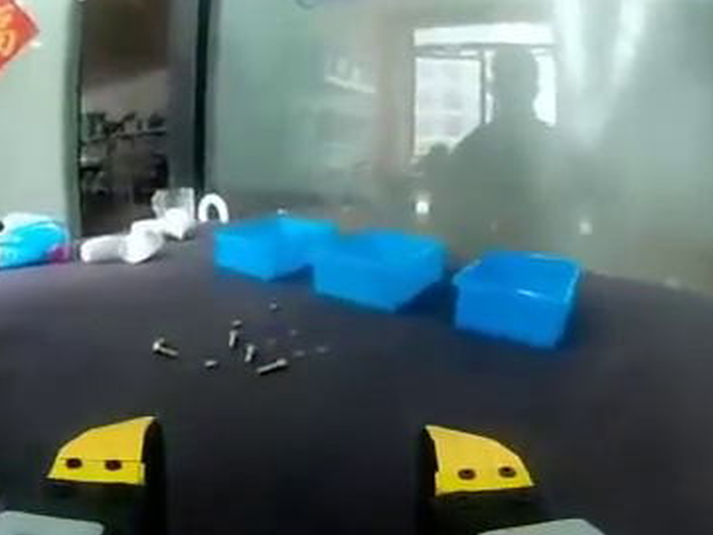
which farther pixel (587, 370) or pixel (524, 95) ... Pixel (524, 95)
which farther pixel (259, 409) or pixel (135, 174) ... Pixel (135, 174)
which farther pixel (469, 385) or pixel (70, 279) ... Pixel (70, 279)
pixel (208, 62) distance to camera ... 93 centimetres
